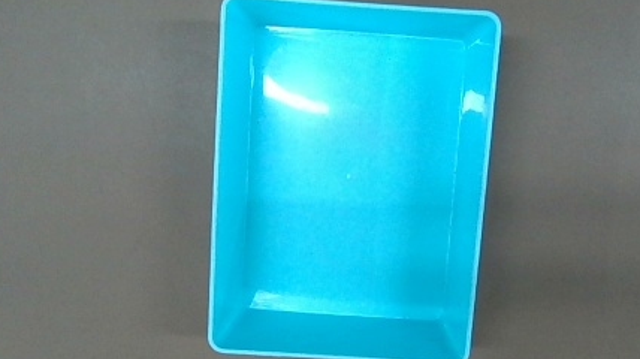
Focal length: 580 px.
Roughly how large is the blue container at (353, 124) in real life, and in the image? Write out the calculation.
True size ≈ 32.6 cm
Edge pixels: (336, 357), (362, 4)
Size in pixels = √((362 − 336)² + (357 − 4)²) = 354 px
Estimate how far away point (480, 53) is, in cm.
54.8
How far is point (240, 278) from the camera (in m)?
0.606
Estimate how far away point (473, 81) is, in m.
0.569
